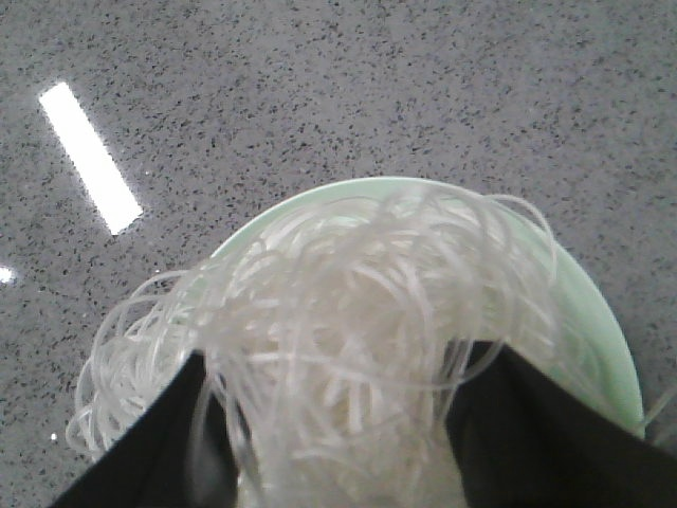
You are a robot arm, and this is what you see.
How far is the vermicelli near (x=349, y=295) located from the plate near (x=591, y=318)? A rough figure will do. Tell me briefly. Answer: The distance of the vermicelli near (x=349, y=295) from the plate near (x=591, y=318) is about 96 mm.
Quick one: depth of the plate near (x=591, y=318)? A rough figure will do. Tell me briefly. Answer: The plate near (x=591, y=318) lies at roughly 189 mm from the camera.
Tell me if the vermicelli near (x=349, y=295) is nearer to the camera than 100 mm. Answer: No.
